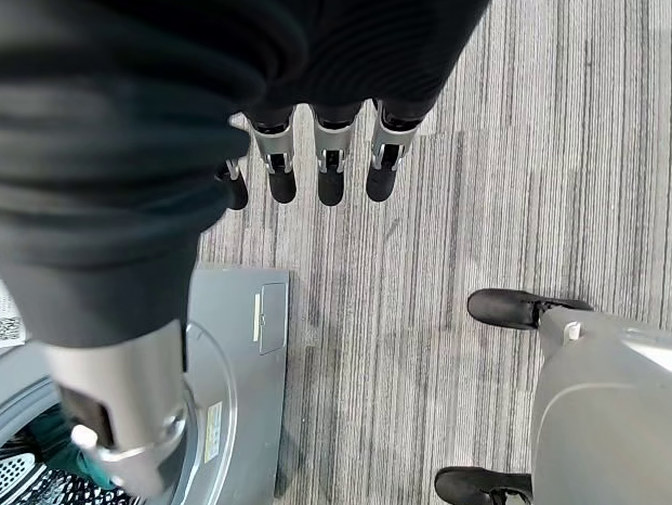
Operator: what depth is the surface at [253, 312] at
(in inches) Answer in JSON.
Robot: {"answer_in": 22.6}
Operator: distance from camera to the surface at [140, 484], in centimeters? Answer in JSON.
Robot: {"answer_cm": 7.0}
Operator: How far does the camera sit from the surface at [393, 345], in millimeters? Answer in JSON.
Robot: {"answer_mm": 648}
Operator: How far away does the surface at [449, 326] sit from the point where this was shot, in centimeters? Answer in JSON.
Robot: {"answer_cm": 62.0}
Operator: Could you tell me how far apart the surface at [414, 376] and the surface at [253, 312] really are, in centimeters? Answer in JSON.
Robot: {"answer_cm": 32.0}
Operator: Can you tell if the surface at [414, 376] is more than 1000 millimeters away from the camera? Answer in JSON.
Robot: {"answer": false}
